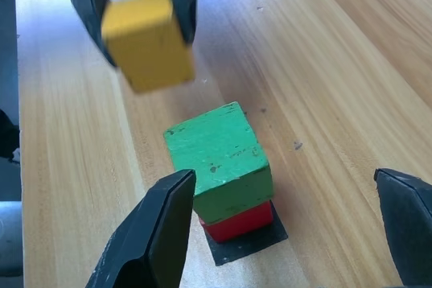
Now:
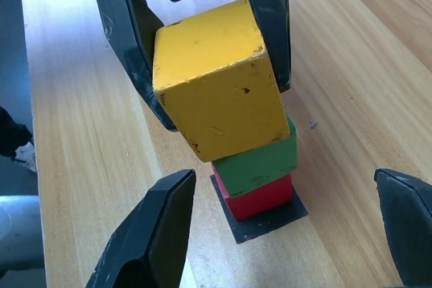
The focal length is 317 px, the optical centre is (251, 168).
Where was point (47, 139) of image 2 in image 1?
[33, 152]
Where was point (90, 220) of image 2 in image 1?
[71, 237]
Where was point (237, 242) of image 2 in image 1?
[216, 264]
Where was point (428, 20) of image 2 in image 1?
[417, 41]
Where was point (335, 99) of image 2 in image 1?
[321, 119]
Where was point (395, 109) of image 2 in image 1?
[380, 132]
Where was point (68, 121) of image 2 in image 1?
[55, 135]
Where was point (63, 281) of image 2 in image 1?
out of view
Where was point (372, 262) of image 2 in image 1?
out of view
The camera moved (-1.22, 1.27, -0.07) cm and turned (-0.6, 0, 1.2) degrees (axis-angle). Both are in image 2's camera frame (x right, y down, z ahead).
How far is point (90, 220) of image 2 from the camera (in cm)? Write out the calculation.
In image 1: (71, 237)
Lens distortion: small
With the camera's turn undone = (71, 237) rotated by (0.6, 0, -1.2) degrees = (73, 237)
Disparity in x = 73 − 90 = -17 px
Pixels from centre = 73 − 251 = -178 px
Depth = (focal length × move right − pixels from centre × move ahead) / disparity = (317 × (-1.22) − (-178) × (-0.07)) / (-17) = (-386.74 − 12.46) / (-17) = -399.2 / (-17) = 23.5 cm
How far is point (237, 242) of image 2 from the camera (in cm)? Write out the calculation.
In image 1: (216, 264)
Lens distortion: small
With the camera's turn undone = (216, 264) rotated by (0.6, 0, -1.2) degrees = (218, 261)
Disparity in x = 218 − 237 = -19 px
Pixels from centre = 218 − 251 = -33 px
Depth = (focal length × move right − pixels from centre × move ahead) / disparity = (317 × (-1.22) − (-33) × (-0.07)) / (-19) = (-386.74 − 2.31) / (-19) = -389.05 / (-19) = 20.5 cm
